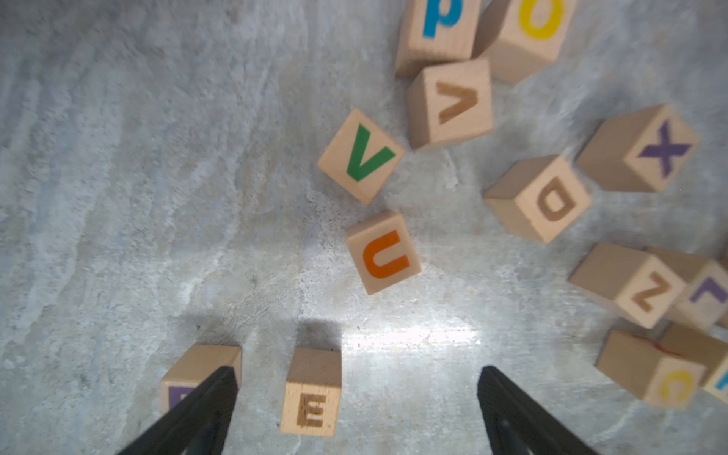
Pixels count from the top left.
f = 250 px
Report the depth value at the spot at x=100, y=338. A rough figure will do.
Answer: 15cm
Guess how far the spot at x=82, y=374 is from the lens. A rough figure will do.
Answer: 15cm
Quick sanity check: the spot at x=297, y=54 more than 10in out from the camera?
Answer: no
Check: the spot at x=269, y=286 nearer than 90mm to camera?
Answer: no
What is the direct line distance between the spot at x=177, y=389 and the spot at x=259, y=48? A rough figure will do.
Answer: 17cm
